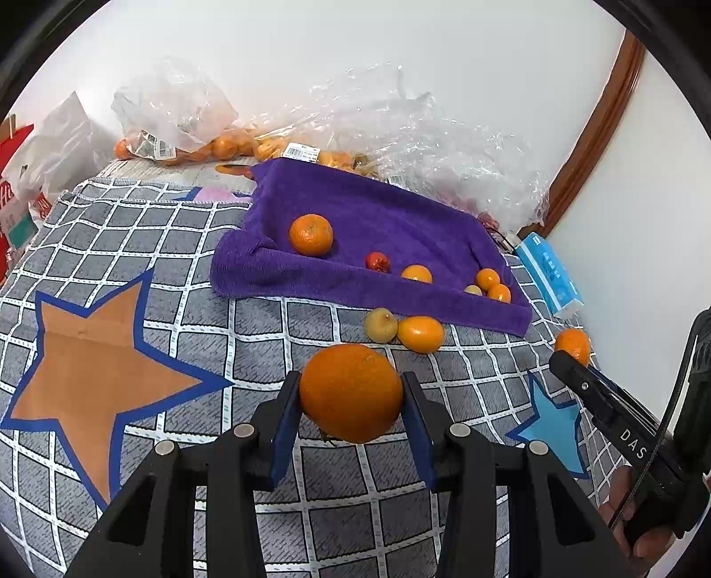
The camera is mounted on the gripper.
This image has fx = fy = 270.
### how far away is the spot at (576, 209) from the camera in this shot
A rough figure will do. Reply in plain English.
The distance between the lens and the spot at (576, 209) is 51 centimeters.

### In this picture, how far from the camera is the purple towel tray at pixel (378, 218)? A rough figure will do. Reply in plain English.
The camera depth at the purple towel tray at pixel (378, 218) is 35 centimeters.

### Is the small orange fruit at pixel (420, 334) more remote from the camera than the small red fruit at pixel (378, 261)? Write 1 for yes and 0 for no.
0

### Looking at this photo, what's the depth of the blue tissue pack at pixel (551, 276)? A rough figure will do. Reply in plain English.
From where the picture was taken, the blue tissue pack at pixel (551, 276) is about 38 centimeters away.

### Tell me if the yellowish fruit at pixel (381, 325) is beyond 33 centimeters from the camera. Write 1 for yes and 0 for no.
0

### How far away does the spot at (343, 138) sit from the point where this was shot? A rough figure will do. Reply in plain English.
The camera's distance to the spot at (343, 138) comes out to 37 centimeters.

